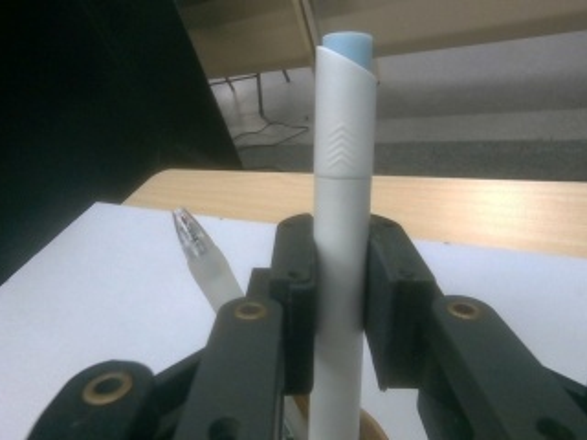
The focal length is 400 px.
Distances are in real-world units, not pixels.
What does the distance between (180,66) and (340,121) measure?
125.6cm

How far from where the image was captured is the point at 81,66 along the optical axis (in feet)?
3.770

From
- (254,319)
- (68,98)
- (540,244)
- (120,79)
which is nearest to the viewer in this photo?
(254,319)

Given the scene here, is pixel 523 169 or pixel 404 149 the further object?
pixel 404 149

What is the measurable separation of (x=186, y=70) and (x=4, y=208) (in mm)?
622

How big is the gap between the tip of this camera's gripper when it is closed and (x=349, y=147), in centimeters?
3.7

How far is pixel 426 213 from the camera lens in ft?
1.056

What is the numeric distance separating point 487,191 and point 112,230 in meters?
0.358

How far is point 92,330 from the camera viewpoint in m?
0.306

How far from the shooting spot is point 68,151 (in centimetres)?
114.9

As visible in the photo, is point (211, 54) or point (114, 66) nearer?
point (114, 66)

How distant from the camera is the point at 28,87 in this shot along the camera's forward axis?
1.051 metres

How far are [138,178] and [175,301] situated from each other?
3.699 ft

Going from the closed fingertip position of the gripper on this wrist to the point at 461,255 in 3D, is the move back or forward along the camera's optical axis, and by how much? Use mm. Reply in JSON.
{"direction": "forward", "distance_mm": 144}

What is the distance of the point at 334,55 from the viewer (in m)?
0.080

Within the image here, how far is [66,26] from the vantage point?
3.627 feet

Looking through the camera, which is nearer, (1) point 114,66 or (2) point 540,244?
(2) point 540,244

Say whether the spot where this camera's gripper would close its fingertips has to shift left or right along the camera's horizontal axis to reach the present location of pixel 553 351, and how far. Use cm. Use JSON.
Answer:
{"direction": "right", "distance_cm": 11.9}

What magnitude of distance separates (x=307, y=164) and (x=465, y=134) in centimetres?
64.0

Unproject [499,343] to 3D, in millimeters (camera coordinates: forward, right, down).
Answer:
(60, 31, 19)

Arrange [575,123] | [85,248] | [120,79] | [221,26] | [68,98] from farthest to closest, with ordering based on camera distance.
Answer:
1. [221,26]
2. [575,123]
3. [120,79]
4. [68,98]
5. [85,248]

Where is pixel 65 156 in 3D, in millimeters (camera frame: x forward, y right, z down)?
(1141, -649, -180)

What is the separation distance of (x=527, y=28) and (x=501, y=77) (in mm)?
567

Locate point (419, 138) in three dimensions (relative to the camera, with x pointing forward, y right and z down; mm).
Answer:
(1617, 514, -333)

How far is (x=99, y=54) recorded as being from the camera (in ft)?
3.867

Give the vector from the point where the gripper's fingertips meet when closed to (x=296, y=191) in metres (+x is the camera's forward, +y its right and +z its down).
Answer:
(0.290, -0.008, -0.035)

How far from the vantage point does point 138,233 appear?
39.5 cm
